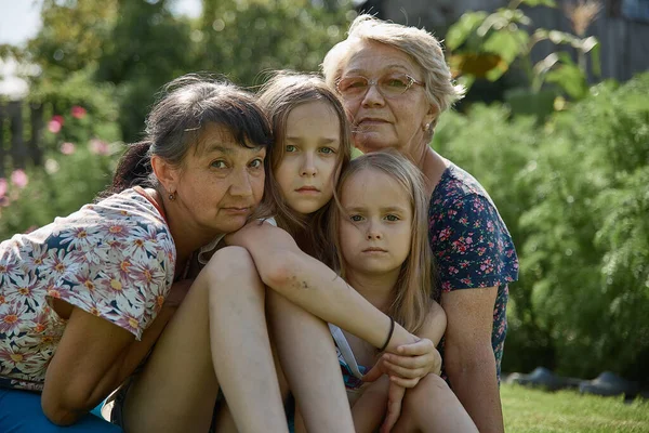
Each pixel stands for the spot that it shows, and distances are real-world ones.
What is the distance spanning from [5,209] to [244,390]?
673cm

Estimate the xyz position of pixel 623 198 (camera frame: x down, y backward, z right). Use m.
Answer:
(-0.10, -4.71, 1.63)

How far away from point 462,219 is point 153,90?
962 centimetres

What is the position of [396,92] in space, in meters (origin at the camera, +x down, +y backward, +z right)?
(-0.48, -3.35, 0.28)

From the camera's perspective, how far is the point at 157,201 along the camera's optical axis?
116 inches

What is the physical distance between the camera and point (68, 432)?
2668mm

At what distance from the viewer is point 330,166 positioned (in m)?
3.11

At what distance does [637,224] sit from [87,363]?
124 inches

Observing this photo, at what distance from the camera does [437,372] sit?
288cm

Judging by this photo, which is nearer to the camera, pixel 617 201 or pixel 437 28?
pixel 617 201

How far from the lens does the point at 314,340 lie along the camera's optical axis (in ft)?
8.71

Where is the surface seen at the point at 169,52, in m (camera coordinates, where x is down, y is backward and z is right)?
(-2.49, -13.07, -2.35)

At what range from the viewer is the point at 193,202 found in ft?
9.44

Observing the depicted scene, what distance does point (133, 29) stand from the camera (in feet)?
43.8

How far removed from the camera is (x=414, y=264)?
307cm

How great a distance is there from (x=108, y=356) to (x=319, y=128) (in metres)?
1.09

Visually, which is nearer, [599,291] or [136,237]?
[136,237]

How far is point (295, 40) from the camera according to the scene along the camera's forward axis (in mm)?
13164

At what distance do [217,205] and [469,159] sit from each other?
12.7ft

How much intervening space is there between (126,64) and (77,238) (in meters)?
11.5

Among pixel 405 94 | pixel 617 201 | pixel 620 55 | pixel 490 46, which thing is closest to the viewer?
pixel 405 94

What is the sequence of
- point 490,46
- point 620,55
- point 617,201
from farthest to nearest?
point 620,55
point 490,46
point 617,201

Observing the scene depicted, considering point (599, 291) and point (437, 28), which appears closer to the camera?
point (599, 291)
